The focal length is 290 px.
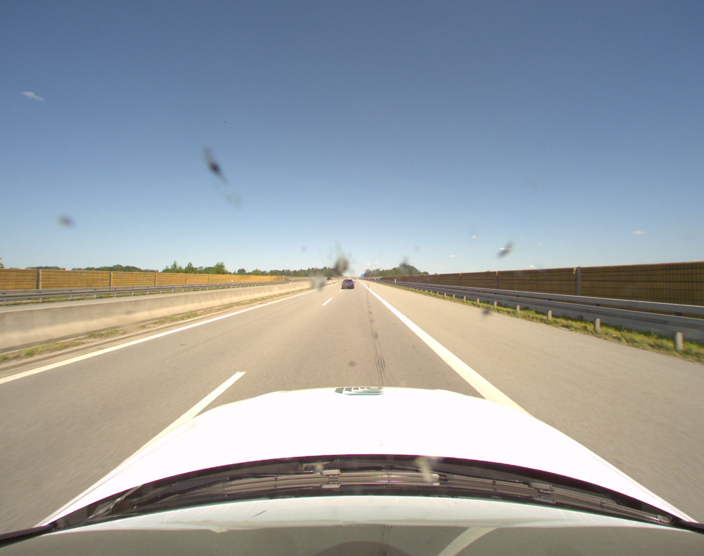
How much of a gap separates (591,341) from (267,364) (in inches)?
279

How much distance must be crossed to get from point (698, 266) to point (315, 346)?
9.20 metres

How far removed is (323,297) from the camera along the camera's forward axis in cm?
2330

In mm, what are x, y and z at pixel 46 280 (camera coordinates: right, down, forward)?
(-22262, 185, 21656)

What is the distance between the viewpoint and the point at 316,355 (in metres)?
5.90

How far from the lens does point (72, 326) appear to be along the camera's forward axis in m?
7.70

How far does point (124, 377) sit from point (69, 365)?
1.73m

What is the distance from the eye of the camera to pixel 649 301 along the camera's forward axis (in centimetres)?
671

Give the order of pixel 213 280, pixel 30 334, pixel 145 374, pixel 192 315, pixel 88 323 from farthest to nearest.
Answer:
pixel 213 280
pixel 192 315
pixel 88 323
pixel 30 334
pixel 145 374

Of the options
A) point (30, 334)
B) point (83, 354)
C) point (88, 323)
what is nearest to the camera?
point (83, 354)

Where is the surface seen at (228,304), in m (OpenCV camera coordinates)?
(-7.00, 1.49, 16.71)

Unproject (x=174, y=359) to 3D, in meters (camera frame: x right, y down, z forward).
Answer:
(-3.37, 1.53, 5.63)

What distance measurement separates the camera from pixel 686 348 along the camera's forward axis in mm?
6069

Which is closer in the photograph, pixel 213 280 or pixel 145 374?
pixel 145 374

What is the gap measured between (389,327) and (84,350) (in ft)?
24.4

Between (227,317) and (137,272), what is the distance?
82.5ft

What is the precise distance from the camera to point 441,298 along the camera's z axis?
67.2ft

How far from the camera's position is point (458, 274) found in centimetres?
2325

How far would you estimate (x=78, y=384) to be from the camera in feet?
14.5

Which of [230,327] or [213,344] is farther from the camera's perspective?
[230,327]

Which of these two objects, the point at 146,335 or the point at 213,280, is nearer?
the point at 146,335

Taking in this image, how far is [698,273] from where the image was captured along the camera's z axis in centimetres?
691

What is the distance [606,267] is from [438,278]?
763 inches
